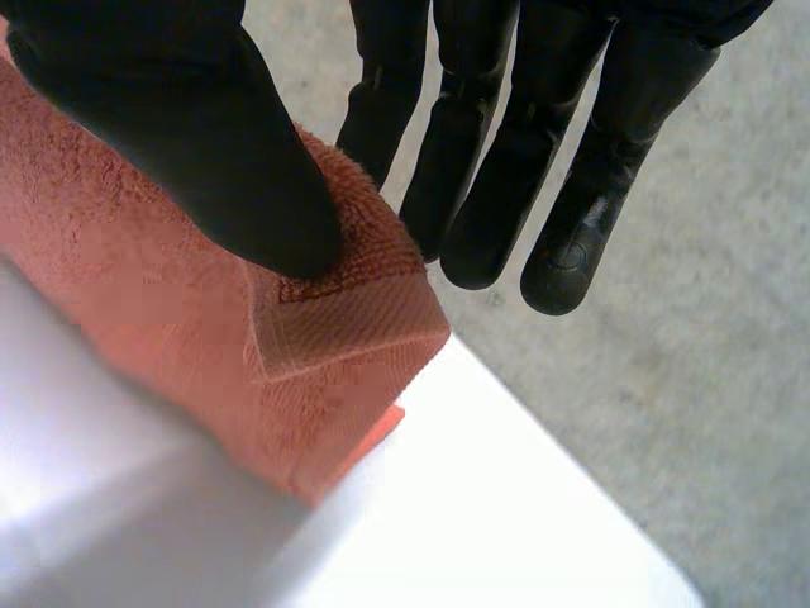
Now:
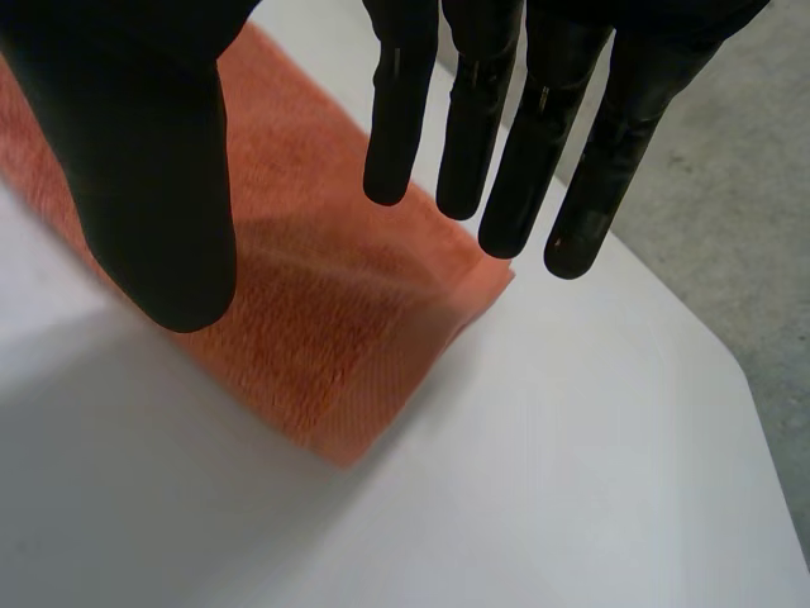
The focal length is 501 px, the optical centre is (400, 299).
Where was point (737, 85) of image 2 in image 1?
[675, 337]
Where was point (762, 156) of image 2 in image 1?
[704, 401]
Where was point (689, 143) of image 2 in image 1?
[637, 382]
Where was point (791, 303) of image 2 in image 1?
[747, 543]
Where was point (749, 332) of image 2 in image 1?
[711, 569]
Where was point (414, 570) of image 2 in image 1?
out of view
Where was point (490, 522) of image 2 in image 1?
out of view
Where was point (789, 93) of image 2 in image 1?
[720, 349]
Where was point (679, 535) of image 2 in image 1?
out of view
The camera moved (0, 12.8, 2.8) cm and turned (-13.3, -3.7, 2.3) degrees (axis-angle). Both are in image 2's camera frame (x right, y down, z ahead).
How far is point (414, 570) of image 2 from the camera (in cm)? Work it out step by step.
In image 1: out of view, so can't triangulate
Depth by eye ≈ 16.6 cm
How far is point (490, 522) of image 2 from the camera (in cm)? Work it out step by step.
In image 1: out of view, so can't triangulate
Depth by eye ≈ 19.8 cm
